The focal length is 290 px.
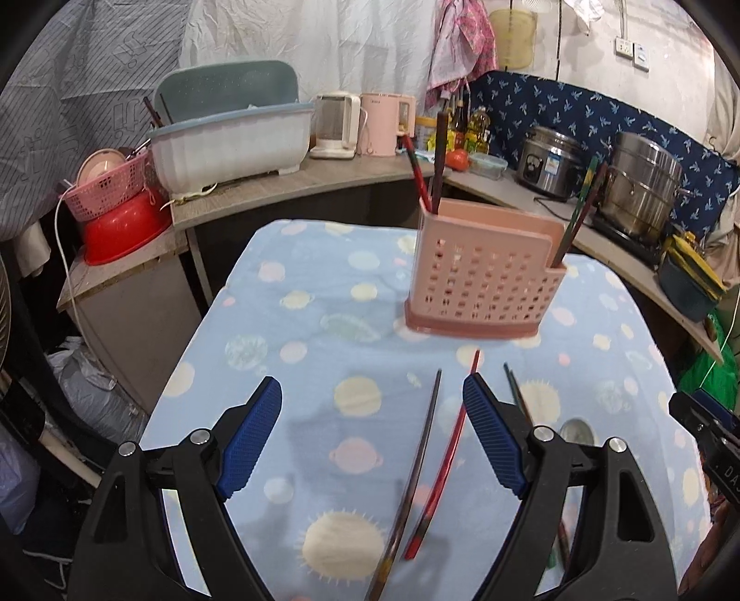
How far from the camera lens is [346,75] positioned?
80.6 centimetres

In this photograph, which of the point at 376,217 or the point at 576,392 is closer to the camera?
the point at 576,392

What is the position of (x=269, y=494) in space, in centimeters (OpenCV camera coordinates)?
(-8.3, 16.0, 18.3)

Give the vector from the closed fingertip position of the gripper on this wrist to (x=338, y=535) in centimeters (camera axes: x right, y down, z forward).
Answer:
(-2.5, 14.6, 3.3)

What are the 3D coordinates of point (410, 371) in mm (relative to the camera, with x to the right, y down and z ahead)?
(43, 76, 295)

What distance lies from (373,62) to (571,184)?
91.0 centimetres

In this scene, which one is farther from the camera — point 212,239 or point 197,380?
point 212,239

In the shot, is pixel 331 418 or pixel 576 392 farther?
pixel 576 392

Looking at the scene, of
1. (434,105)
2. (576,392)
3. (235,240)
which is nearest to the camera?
(576,392)

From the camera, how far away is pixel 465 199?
2.969 feet

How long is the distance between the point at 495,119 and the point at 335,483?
1.57m

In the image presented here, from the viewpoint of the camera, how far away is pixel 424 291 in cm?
30.9

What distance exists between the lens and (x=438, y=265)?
0.948ft

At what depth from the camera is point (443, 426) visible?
24.6 centimetres

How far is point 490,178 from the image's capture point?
93.5 centimetres

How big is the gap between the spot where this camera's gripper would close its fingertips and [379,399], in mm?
150

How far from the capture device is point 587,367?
0.964ft

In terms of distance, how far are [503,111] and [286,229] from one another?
1.29m

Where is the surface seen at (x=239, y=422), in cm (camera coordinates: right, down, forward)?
(-4.2, 3.9, 7.8)

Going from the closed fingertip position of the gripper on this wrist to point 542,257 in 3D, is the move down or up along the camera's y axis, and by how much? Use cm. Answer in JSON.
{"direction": "up", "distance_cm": 8.0}

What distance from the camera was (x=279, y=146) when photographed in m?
0.58

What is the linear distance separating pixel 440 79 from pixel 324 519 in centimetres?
151.4

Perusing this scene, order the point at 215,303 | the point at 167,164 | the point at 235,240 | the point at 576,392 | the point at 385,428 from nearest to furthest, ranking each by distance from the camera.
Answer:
1. the point at 385,428
2. the point at 576,392
3. the point at 215,303
4. the point at 167,164
5. the point at 235,240

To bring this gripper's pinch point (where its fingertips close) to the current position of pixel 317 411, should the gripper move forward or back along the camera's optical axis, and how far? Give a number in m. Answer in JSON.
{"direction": "forward", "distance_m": 0.121}

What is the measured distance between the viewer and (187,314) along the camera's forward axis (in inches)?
23.08

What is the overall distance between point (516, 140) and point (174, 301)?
153.1 cm

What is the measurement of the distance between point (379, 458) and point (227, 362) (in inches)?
7.49
